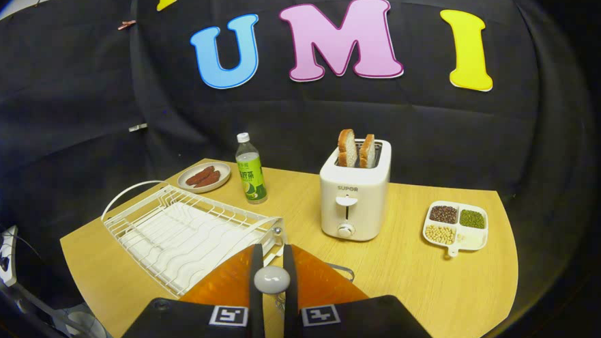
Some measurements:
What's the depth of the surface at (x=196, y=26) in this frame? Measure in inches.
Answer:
I'd estimate 25.5 inches.
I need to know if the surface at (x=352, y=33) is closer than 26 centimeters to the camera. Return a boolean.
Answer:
false
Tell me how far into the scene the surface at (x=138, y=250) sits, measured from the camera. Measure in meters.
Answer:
0.394 meters or so.
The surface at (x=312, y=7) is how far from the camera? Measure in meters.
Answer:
I'd say 0.503 meters.
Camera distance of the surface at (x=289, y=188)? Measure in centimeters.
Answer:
Maybe 66.0 centimeters.
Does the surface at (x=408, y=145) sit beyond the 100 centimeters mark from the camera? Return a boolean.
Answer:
false
